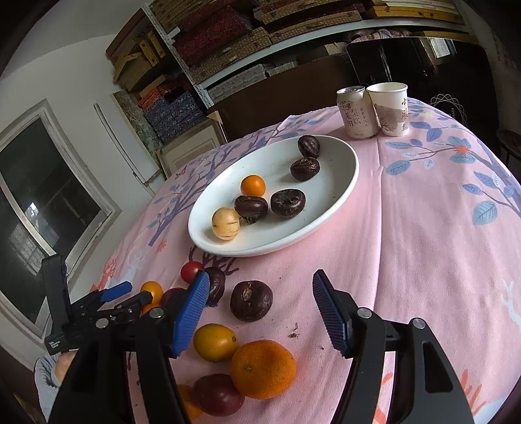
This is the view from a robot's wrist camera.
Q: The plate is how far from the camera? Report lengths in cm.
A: 24.5 centimeters
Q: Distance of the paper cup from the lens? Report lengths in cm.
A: 21.3 centimeters
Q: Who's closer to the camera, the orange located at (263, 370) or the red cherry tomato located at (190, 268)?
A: the orange
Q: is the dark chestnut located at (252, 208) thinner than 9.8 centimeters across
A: yep
